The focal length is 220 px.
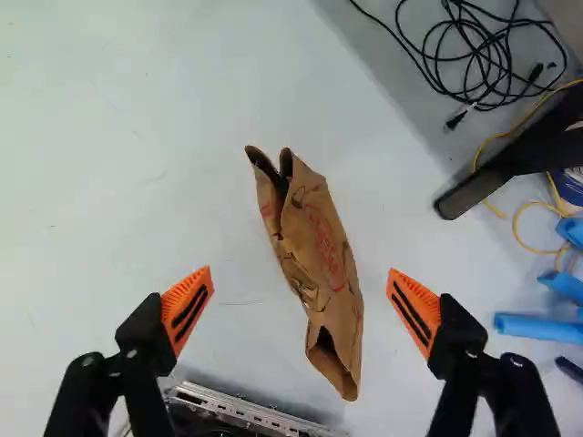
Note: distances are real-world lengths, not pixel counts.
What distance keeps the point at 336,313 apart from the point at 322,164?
0.410m

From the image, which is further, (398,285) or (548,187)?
(548,187)

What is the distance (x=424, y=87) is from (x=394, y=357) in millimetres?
785

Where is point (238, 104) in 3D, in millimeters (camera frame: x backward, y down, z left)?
(-590, -339, 168)

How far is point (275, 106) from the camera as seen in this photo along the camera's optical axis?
0.592 m

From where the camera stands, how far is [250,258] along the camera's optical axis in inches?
24.55

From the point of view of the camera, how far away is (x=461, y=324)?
4.54 inches

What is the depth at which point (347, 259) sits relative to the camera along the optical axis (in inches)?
21.33

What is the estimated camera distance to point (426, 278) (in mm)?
638

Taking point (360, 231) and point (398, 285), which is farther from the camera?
point (360, 231)

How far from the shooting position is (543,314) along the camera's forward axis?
659mm

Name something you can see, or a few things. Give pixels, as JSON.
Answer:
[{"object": "bag", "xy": [323, 241]}]

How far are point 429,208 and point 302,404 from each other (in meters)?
0.699

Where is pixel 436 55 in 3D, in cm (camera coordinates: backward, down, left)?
(-59.0, -47.9, -38.1)

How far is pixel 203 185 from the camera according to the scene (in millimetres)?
606

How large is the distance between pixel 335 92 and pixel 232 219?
0.453m

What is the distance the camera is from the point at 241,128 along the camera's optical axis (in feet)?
1.954

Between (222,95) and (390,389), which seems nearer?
(222,95)
